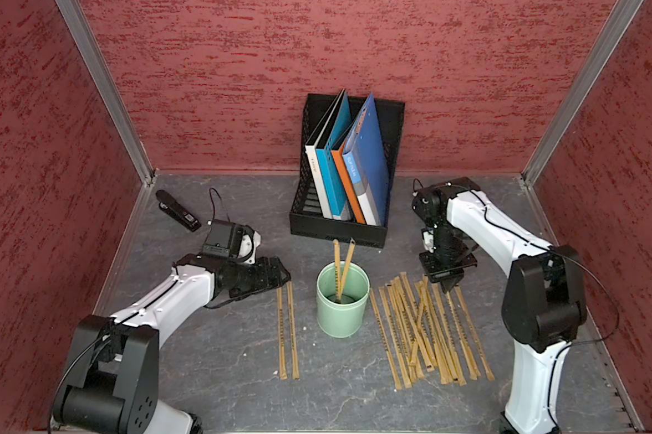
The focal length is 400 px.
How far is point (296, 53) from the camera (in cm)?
95.6
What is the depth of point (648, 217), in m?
0.822
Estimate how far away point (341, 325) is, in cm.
89.3
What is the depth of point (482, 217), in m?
0.632
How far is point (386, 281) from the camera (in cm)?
100.4
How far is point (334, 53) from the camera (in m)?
0.958
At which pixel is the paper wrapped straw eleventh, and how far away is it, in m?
(429, 365), 0.849 m
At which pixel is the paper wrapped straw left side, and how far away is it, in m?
(295, 375), 0.854 m
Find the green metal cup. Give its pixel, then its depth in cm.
(345, 319), 86.7 cm
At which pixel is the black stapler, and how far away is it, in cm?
(167, 202), 111.0 cm
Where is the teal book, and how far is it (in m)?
(330, 178), 0.911 m
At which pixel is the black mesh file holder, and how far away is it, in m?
(306, 217), 1.024 m
